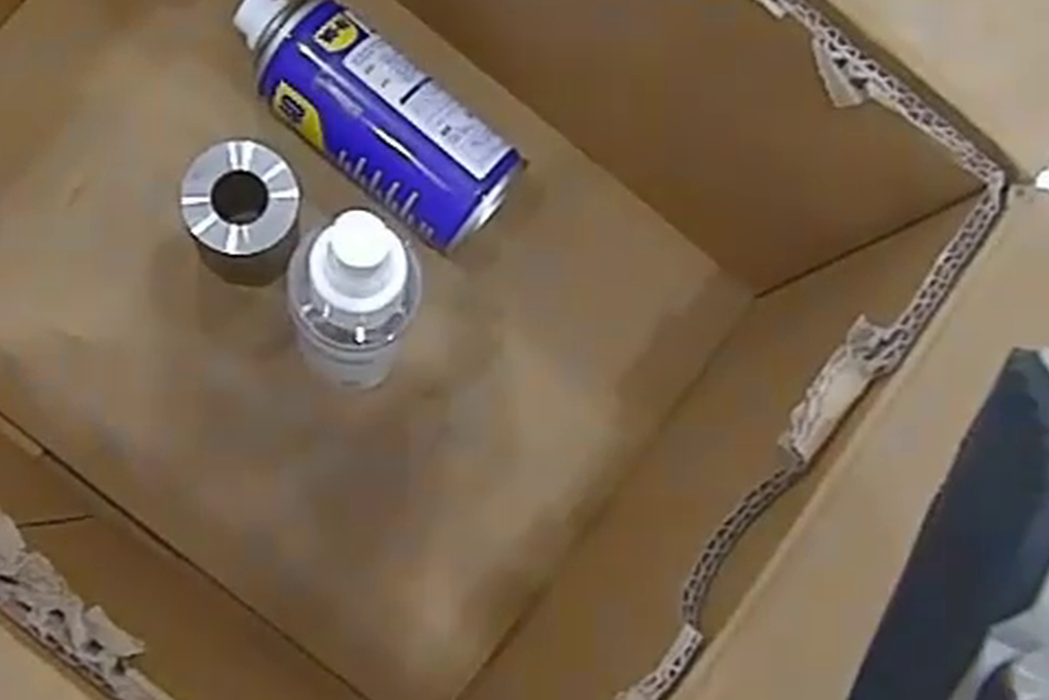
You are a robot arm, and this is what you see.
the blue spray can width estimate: 0.04 m
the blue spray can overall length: 0.12 m
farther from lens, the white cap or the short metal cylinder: The short metal cylinder
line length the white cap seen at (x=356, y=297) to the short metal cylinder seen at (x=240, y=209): 0.10 m
